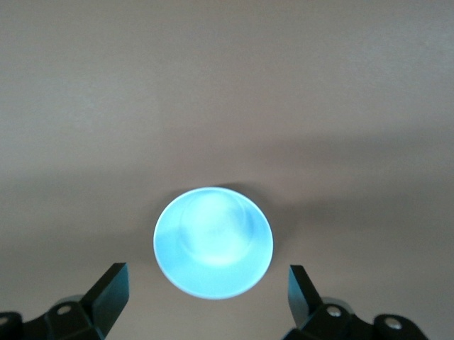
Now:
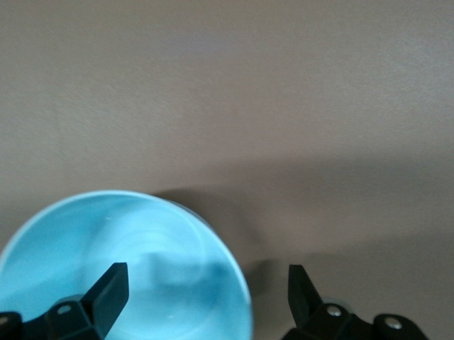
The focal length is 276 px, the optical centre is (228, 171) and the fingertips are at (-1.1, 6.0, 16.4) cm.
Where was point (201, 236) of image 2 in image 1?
[242, 203]
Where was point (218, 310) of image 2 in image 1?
[254, 240]
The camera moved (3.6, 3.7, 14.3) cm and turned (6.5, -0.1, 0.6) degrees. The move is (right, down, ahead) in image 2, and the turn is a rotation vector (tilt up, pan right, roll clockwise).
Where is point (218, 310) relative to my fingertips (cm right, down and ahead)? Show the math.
In image 1: (254, 240)
Lens distortion: small
With the camera's turn undone = (254, 240) rotated by (-6.5, 0.1, -0.6) degrees = (256, 274)
Parallax in x = 256 − 218 = 38 px
Pixels from centre = 256 − 228 = 28 px
Depth = (focal length × move right − pixels from centre × move ahead) ÷ parallax = (276 × 3.6 − 28 × 14.3) ÷ 38 = (993.6 − 400.4) ÷ 38 = 593.2 ÷ 38 = 15.6 cm
Right of the camera = (x − centre x) × depth ÷ focal length = (218 − 228) × 15.6 ÷ 276 = -0.6 cm
Down from the camera = (y − centre y) × depth ÷ focal length = (310 − 171) × 15.6 ÷ 276 = 7.9 cm
From the fingertips = (right, down, depth) − fingertips = (-0.6, 7.9, 15.6) − (-1.1, 6.0, 16.4) = (0.5, 1.9, -0.8) cm
If I closed now, would that point be between the fingertips? no
